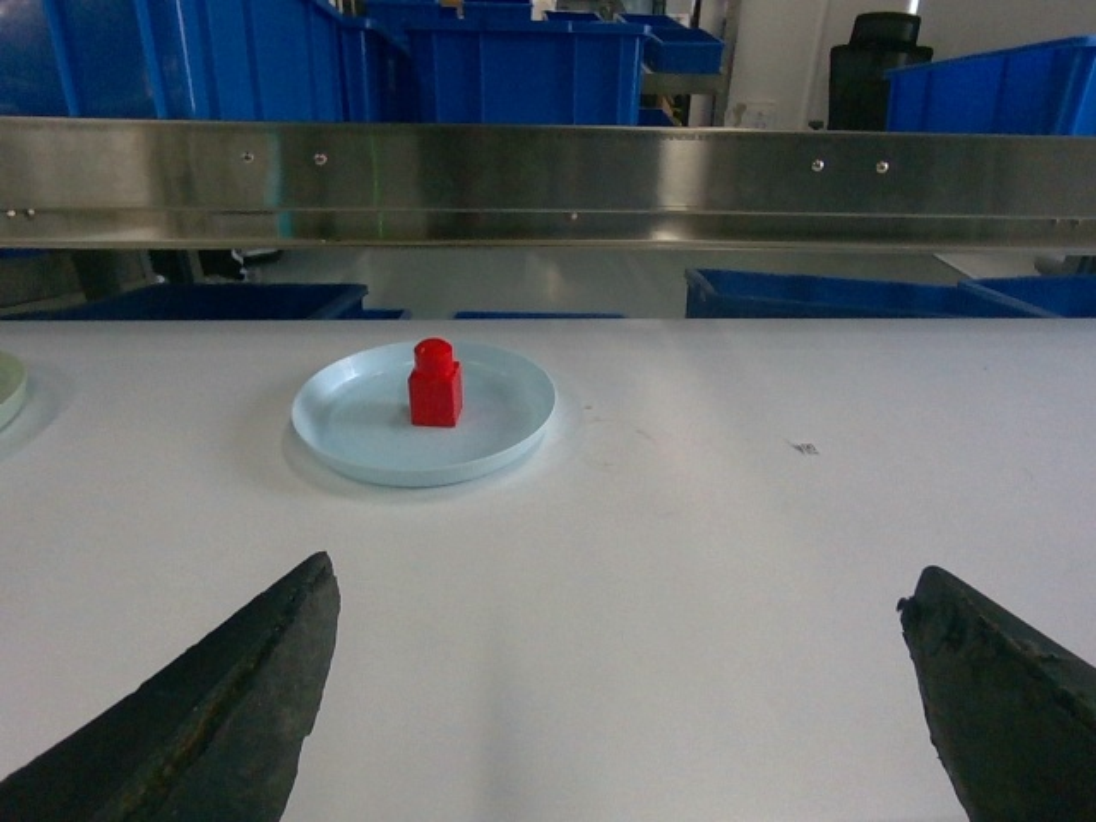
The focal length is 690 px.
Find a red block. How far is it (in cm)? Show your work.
Pixel: (437, 382)
Opposite edges: (435, 338), (435, 427)
Apparent size = 427 - 338 = 89 px
Real size ≈ 6.1 cm
Distance from the camera = focal length × real size / apparent size = 690 × 6.1 / 89 = 47.3 cm
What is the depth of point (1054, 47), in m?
0.898
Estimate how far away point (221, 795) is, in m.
0.071
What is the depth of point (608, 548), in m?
0.381
